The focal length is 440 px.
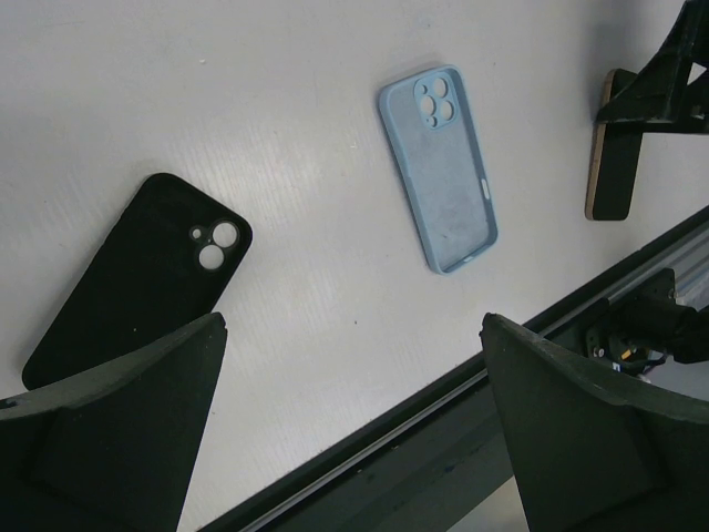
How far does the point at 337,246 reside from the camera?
33.8 cm

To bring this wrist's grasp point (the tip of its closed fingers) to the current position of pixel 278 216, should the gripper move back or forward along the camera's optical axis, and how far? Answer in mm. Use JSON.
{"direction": "forward", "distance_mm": 162}

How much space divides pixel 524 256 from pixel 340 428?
0.823 ft

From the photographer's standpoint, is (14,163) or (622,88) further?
(622,88)

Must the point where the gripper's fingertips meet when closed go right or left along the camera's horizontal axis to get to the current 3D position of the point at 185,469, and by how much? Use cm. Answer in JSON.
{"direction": "left", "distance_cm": 4.4}

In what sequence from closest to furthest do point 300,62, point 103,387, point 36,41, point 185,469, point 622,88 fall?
point 103,387 → point 185,469 → point 36,41 → point 300,62 → point 622,88

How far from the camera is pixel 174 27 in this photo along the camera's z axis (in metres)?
0.260

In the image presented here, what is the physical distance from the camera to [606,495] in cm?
7.6

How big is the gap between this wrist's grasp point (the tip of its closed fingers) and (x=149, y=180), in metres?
0.183

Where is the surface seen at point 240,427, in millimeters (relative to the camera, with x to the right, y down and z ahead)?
(-86, 114, 321)

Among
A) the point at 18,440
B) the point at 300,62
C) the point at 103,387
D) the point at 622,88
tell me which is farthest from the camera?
the point at 622,88

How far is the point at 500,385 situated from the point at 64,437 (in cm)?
10.9

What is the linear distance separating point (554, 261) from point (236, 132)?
357 millimetres

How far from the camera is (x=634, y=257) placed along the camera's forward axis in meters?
0.552

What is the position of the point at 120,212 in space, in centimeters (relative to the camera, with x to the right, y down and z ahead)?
(-14.3, -3.7, 26.1)

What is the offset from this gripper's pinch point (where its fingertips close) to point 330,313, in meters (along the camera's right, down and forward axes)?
(-0.019, 0.015, 0.195)

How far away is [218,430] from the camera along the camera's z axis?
1.029ft

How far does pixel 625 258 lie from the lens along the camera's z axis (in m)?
0.541

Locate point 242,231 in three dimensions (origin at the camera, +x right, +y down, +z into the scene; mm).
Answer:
(-78, -28, 295)

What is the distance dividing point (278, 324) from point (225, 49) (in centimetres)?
18.9

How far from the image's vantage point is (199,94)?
27.3 cm

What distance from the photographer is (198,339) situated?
0.409 ft

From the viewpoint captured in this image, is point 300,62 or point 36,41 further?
point 300,62

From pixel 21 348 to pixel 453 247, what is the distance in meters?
0.325

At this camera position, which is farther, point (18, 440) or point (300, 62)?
point (300, 62)

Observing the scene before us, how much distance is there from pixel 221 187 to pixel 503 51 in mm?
284

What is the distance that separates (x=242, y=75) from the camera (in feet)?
0.931
